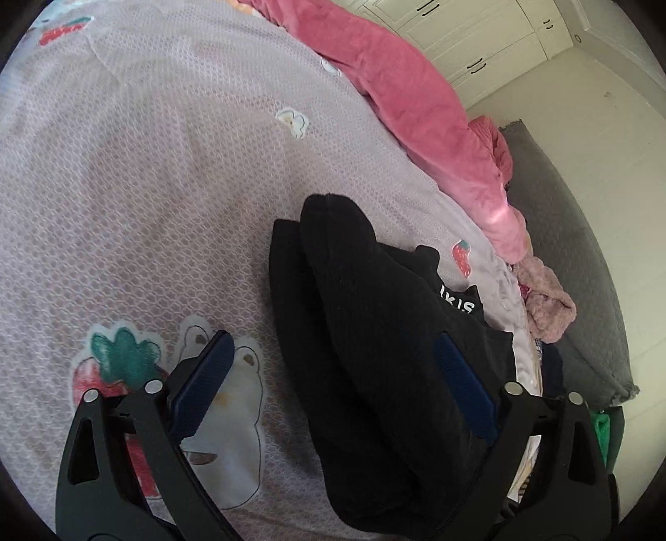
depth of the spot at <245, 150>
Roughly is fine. approx. 15 cm
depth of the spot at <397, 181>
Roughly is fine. approx. 29 cm
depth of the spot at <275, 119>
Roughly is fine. approx. 18 cm
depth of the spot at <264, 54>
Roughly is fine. approx. 20 cm
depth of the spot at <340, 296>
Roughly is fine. approx. 11 cm
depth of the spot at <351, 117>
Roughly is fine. approx. 28 cm
